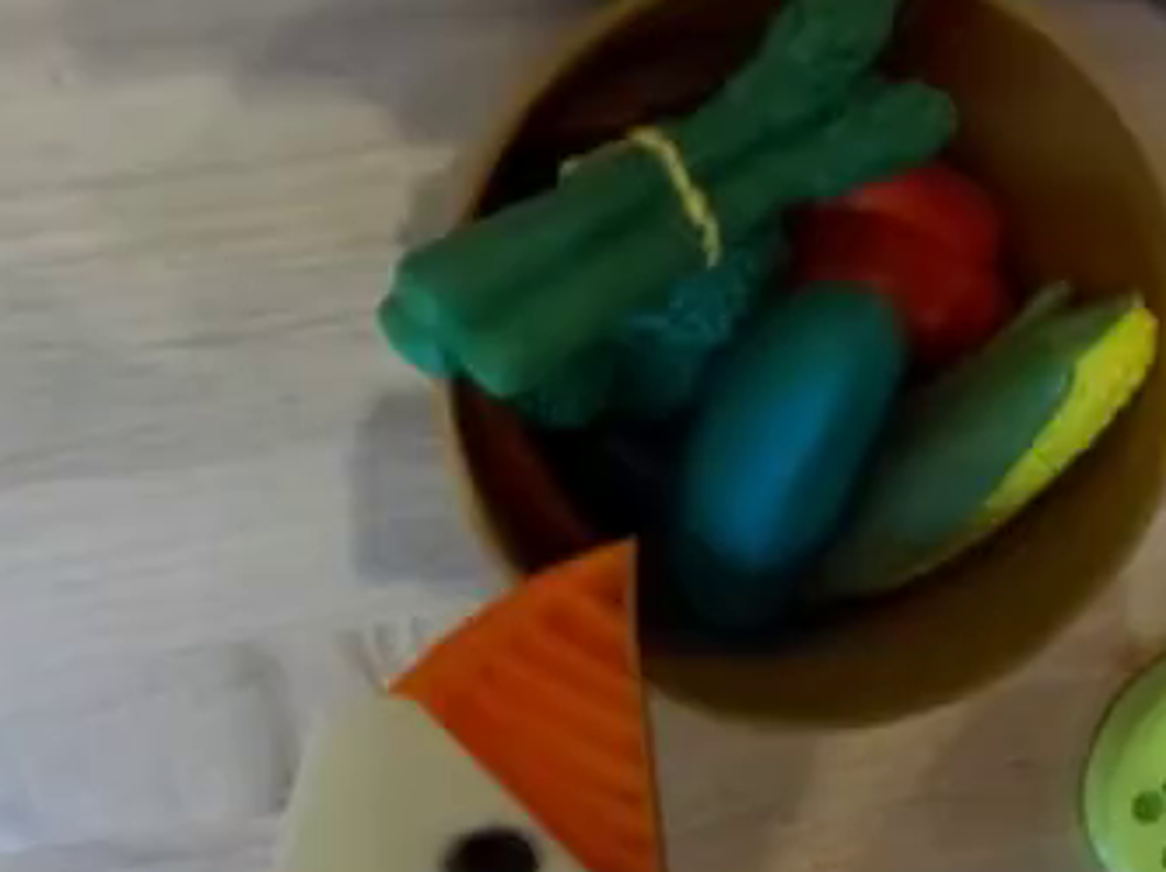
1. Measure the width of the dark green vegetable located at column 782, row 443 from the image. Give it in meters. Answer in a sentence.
The estimated width of the dark green vegetable located at column 782, row 443 is 0.035 meters.
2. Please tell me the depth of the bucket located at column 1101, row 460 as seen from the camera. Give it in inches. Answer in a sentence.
The bucket located at column 1101, row 460 has a depth from the camera of 9.9 inches.
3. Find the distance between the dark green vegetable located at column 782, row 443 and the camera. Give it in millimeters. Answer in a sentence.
From where the picture was taken, the dark green vegetable located at column 782, row 443 is about 232 millimeters away.
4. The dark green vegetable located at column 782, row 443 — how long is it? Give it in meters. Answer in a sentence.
The object referred to as the dark green vegetable located at column 782, row 443 is roughly 0.073 meters long.
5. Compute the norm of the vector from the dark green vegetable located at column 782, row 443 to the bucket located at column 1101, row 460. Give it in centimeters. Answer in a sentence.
The bucket located at column 1101, row 460 lies at a distance from the dark green vegetable located at column 782, row 443 of about 6.7 centimeters.
